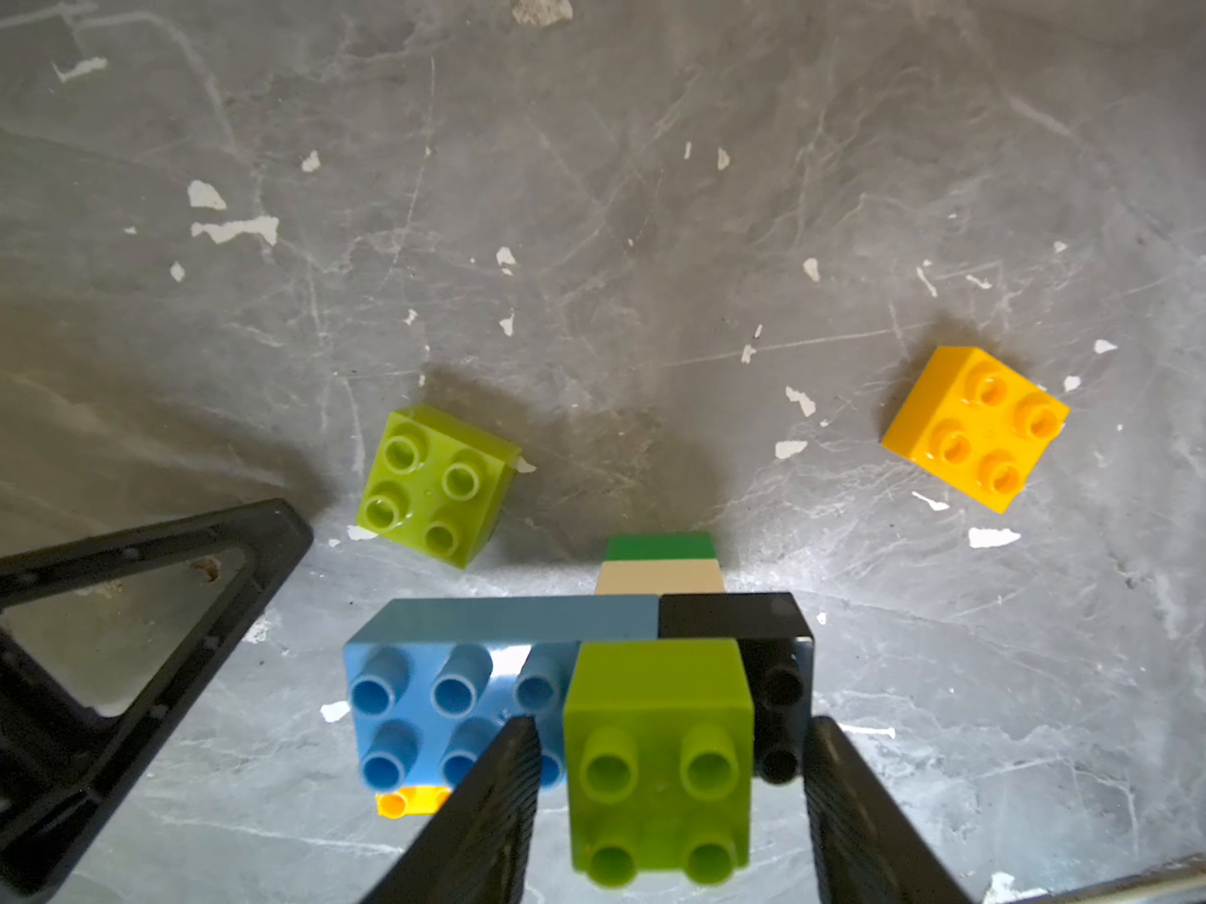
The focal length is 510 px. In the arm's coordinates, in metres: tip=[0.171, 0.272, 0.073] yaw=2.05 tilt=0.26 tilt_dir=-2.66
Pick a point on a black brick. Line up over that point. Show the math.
Black brick: at (738, 615)
Where the gripper would land: (666, 741)
Gap right in the image ≈ 0.016 m
Gap up in the image ≈ 0.015 m
Image right, in the arm's axes = (cos(yaw), sin(yaw)) = (cos(2.05), sin(2.05)) = (-0.461, 0.887)
Image up, in the arm's axes = (-sin(yaw), cos(yaw)) = (-0.887, -0.461)
Move = gap right * image right + gap up * image up = 0.016 * (-0.461, 0.887) + 0.015 * (-0.887, -0.461) = (-0.021, 0.007) m
Target = tip + move = (0.171, 0.272) + (-0.021, 0.007) = (0.150, 0.279) m
Distance to move = sqrt((-0.021)^2 + 0.007^2) = 0.022 m
Already lined up (within 0.02 m)? 0.022 >= 0.02, so no
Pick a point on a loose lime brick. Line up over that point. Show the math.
Loose lime brick: at (436, 484)
Where the gripper would land: (666, 741)
Gap right in the image ≈ -0.063 m
Gap up in the image ≈ 0.034 m
Image right, in the arm's axes = (cos(yaw), sin(yaw)) = (cos(2.05), sin(2.05)) = (-0.461, 0.887)
Image up, in the arm's axes = (-sin(yaw), cos(yaw)) = (-0.887, -0.461)
Move = gap right * image right + gap up * image up = -0.063 * (-0.461, 0.887) + 0.034 * (-0.887, -0.461) = (-0.001, -0.072) m
Target = tip + move = (0.171, 0.272) + (-0.001, -0.072) = (0.170, 0.200) m
Distance to move = sqrt((-0.001)^2 + (-0.072)^2) = 0.072 m
Already lined up (within 0.02 m)? 0.072 >= 0.02, so no
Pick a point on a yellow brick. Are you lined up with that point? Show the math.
Yellow brick: at (975, 427)
Where the gripper would land: (666, 741)
Gap right in the image ≈ 0.082 m
Gap up in the image ≈ 0.049 m
Image right, in the arm's axes = (cos(yaw), sin(yaw)) = (cos(2.05), sin(2.05)) = (-0.461, 0.887)
Image up, in the arm's axes = (-sin(yaw), cos(yaw)) = (-0.887, -0.461)
Move = gap right * image right + gap up * image up = 0.082 * (-0.461, 0.887) + 0.049 * (-0.887, -0.461) = (-0.081, 0.050) m
Target = tip + move = (0.171, 0.272) + (-0.081, 0.050) = (0.090, 0.322) m
Distance to move = sqrt((-0.081)^2 + 0.050^2) = 0.095 m
Lined up (within 0.02 m)? 0.095 >= 0.02, so no
